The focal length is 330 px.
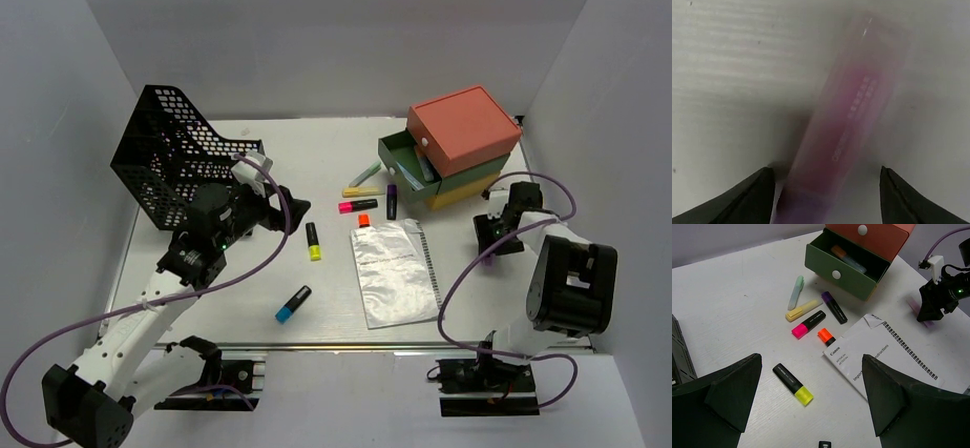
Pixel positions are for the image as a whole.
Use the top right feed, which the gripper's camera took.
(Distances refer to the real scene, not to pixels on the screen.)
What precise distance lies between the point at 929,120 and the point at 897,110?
15mm

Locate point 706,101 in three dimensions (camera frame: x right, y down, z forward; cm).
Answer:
(-4.6, -0.4, 13.6)

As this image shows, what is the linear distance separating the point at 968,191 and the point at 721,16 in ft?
0.435

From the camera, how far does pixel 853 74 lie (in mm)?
122

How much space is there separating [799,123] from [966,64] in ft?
0.235

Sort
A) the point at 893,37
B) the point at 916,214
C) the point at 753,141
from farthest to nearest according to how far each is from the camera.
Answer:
the point at 753,141 → the point at 893,37 → the point at 916,214

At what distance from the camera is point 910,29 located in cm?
12.2

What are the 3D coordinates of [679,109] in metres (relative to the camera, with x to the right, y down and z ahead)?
(-0.058, -0.001, 0.137)

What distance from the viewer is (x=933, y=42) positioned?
12.4 centimetres

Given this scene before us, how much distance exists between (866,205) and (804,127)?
51mm

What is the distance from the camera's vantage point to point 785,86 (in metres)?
0.132

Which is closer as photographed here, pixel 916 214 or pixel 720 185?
pixel 916 214

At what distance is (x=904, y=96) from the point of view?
133 millimetres

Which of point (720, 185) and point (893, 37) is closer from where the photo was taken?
point (893, 37)

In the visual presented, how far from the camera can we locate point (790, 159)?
0.146 meters

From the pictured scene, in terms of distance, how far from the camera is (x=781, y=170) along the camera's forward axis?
0.148 m

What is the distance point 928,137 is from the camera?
0.461 ft

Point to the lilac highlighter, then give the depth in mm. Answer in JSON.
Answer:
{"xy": [841, 135], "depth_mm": 129}
